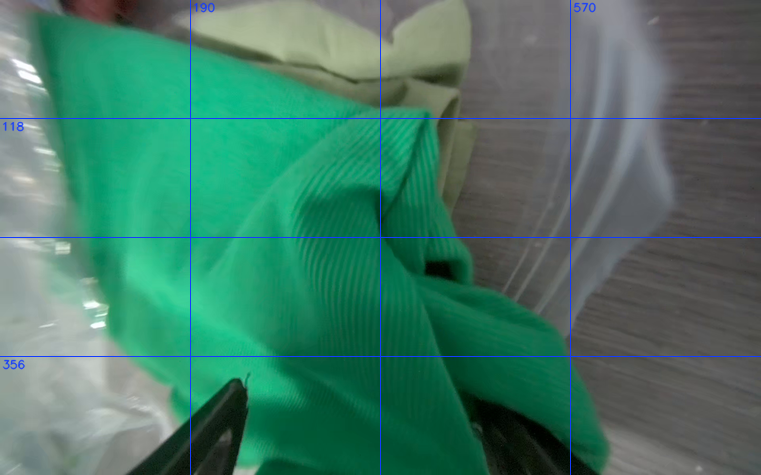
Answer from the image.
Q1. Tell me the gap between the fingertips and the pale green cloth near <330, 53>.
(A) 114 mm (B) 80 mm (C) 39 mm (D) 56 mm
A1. (A)

